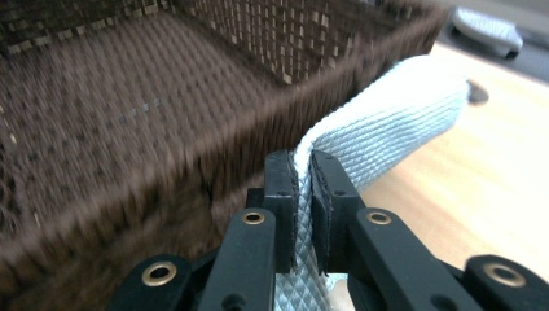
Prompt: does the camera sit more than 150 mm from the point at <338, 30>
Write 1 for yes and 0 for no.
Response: 1

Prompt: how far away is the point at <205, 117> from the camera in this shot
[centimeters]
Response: 26.9

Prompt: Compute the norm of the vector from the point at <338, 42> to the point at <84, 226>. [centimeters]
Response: 20.2

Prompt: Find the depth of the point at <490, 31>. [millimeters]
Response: 1511

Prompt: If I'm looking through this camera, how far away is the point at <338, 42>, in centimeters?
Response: 21.6

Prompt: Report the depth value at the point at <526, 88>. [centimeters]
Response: 32.4

